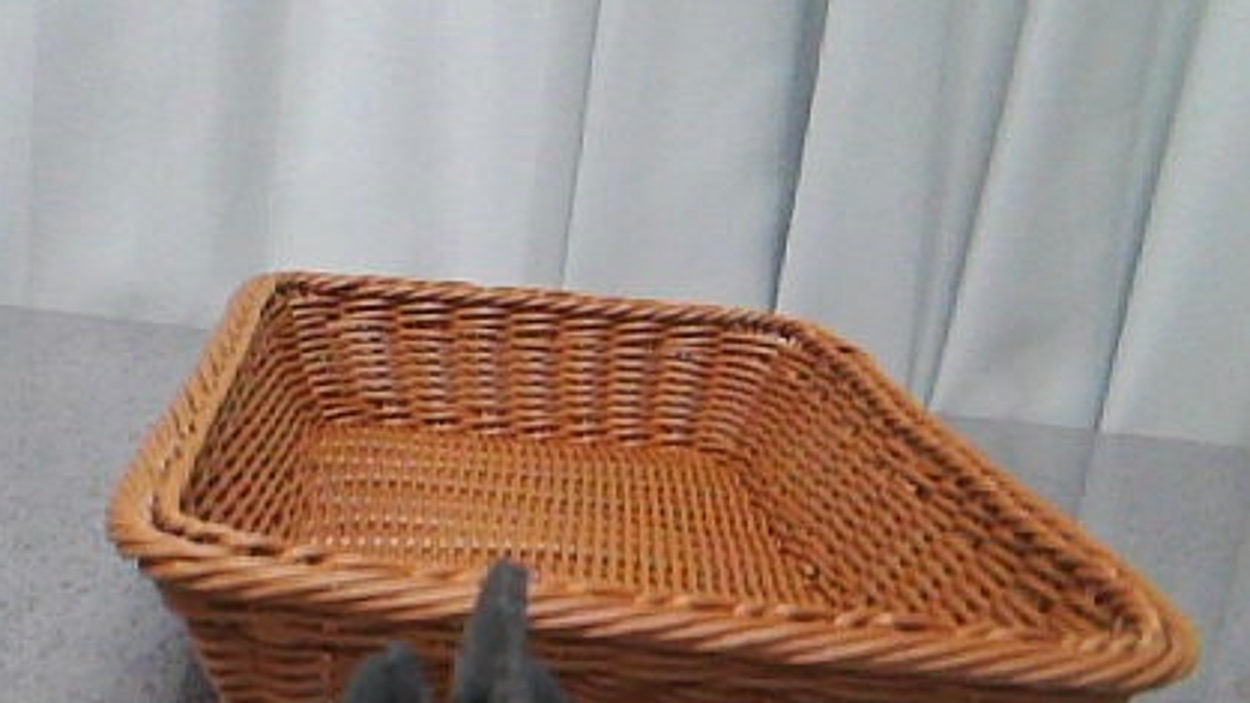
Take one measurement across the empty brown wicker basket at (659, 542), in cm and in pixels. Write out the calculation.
True size ≈ 24.0 cm
Edge pixels: (112, 514), (1164, 597)
Size in the image = √((1164 − 112)² + (597 − 514)²) = 1055 px
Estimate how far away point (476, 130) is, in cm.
75.8
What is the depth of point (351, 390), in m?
0.609
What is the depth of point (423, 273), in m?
0.784
